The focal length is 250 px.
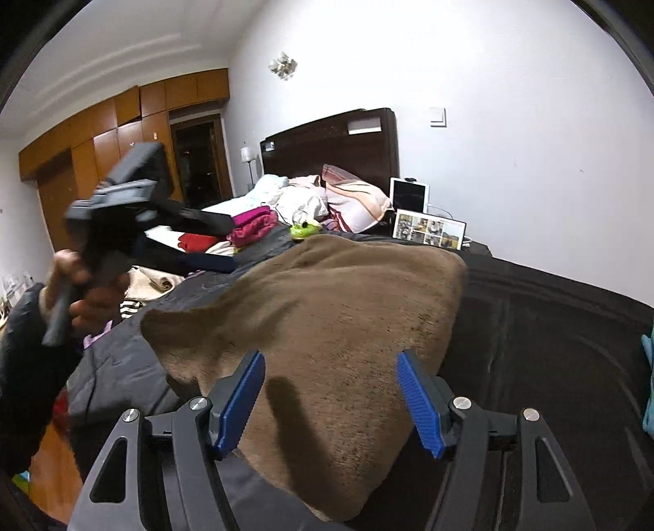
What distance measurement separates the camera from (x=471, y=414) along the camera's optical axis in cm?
6.6

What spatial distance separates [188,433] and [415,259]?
0.236 metres

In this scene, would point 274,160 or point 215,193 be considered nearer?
point 274,160

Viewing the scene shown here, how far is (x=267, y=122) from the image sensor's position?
2023 millimetres

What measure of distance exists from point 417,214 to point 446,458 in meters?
0.929

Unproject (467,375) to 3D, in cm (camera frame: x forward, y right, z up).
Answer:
(21.2, 13.5, -8.5)

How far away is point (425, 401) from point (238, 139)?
3574mm

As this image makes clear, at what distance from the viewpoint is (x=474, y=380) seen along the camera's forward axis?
20.6 cm

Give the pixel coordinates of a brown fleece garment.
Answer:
(348, 326)

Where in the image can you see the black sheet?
[551, 326]

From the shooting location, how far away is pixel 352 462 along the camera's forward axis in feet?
0.349

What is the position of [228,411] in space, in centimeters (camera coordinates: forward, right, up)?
(7.3, -3.4, -4.1)

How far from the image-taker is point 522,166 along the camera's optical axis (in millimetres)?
659

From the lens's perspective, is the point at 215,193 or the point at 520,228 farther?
the point at 215,193

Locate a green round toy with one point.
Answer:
[304,229]

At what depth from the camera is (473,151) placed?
80.1 centimetres

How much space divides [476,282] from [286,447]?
351 mm

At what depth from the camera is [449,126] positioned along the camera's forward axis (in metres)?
0.828

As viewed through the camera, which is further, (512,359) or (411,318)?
(512,359)

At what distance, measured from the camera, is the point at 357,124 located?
3.885 feet
